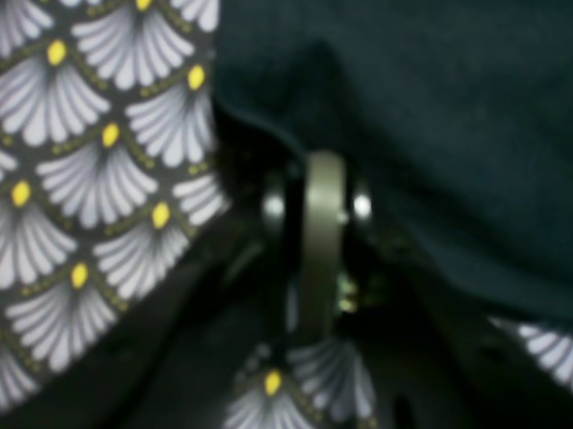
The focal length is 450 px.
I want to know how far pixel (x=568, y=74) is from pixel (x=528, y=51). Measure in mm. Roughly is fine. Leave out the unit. 13
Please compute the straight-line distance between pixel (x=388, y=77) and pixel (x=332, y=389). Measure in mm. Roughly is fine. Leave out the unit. 86
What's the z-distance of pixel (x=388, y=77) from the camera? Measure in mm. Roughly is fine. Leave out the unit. 121
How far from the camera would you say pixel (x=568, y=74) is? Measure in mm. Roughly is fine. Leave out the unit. 121
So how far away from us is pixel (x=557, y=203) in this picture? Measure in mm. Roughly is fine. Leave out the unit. 118
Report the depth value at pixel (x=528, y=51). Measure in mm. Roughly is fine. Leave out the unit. 122
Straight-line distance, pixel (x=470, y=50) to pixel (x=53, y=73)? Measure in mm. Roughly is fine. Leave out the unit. 117
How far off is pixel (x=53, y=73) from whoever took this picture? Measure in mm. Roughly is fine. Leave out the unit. 125
